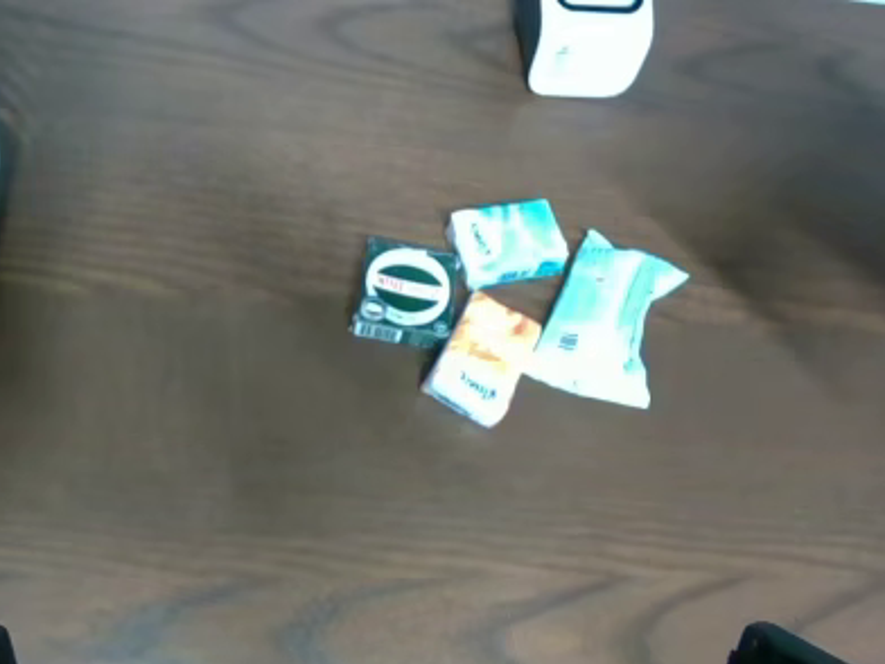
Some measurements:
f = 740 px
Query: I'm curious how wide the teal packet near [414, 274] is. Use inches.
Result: 2.4
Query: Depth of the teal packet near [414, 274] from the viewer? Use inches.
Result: 19.0
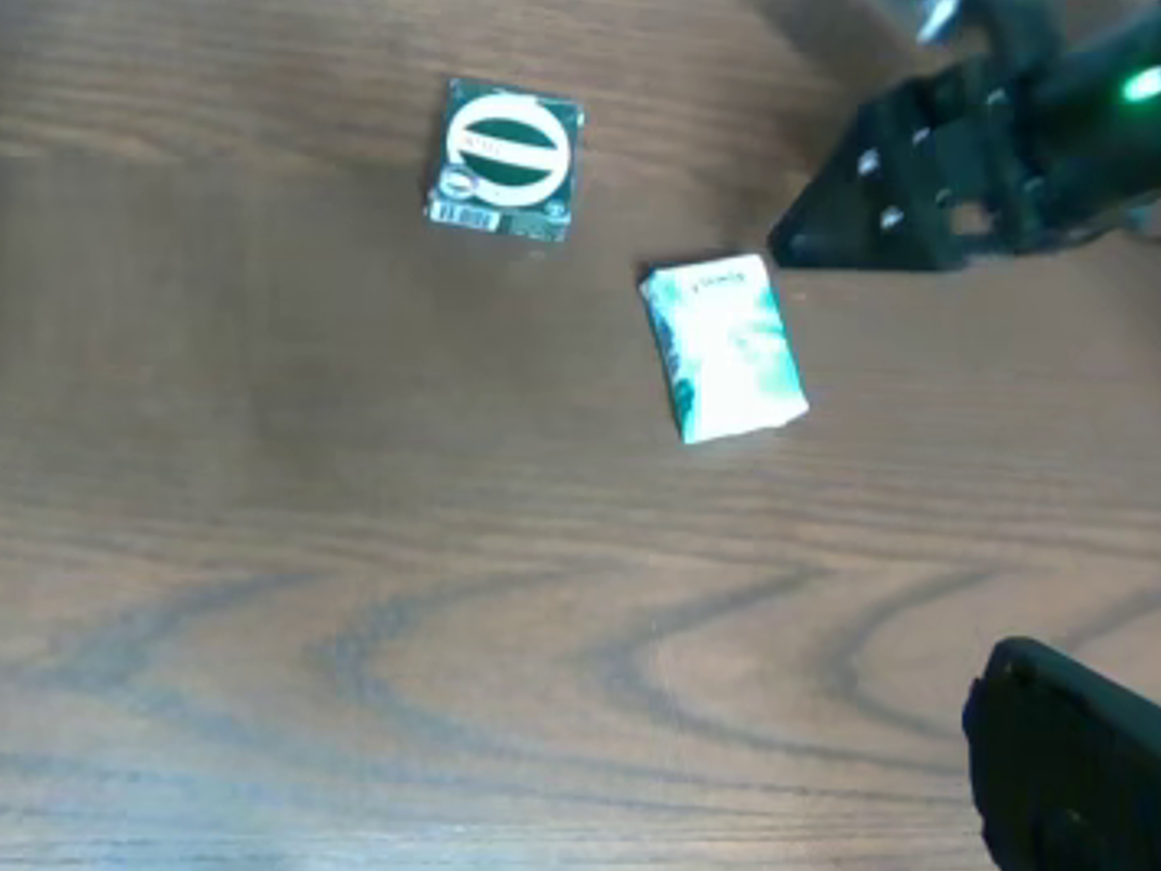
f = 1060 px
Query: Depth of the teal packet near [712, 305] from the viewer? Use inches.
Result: 18.6
